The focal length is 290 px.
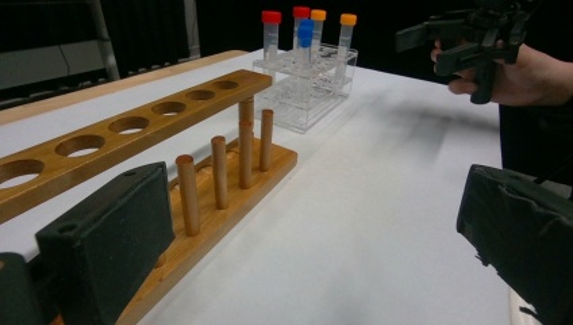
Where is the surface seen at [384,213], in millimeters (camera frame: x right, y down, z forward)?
(83, 43, 250)

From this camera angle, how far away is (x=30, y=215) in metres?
0.222

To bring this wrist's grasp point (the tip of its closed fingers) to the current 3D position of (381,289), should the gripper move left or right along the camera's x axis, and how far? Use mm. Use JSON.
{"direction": "right", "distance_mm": 52}

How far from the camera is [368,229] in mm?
233

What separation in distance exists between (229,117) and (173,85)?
0.468 feet

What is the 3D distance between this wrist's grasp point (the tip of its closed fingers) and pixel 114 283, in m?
0.071

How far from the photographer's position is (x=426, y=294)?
18.9 centimetres

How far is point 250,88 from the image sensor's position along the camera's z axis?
243 mm

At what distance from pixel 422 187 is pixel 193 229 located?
0.214 meters

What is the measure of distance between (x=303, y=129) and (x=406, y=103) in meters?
0.204

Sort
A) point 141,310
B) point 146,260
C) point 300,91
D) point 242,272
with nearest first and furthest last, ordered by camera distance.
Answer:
1. point 146,260
2. point 141,310
3. point 242,272
4. point 300,91

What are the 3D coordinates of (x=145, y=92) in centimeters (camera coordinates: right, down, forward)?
(-21.0, -10.4, 43.5)

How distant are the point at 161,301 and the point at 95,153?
9.3 cm

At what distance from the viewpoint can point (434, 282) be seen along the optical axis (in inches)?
7.73

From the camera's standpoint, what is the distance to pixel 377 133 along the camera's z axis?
37.3 centimetres

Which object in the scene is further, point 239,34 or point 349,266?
point 239,34

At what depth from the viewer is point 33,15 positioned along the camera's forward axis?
1637 mm

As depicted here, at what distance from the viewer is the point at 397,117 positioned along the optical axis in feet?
1.375

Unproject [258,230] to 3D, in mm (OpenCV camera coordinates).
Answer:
(-21, 52, 225)

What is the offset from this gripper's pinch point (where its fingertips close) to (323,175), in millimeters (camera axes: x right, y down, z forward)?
(27, 5, 177)

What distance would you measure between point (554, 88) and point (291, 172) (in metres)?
0.343

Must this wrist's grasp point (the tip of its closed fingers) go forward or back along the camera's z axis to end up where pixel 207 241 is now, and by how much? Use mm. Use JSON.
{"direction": "forward", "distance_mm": 84}

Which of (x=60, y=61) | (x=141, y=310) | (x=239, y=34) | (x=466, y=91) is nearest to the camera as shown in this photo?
(x=141, y=310)

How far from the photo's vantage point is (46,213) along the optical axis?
0.738ft

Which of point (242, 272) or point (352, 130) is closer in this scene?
point (242, 272)

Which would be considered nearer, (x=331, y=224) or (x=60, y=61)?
(x=331, y=224)

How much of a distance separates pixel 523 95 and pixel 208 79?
1.506ft
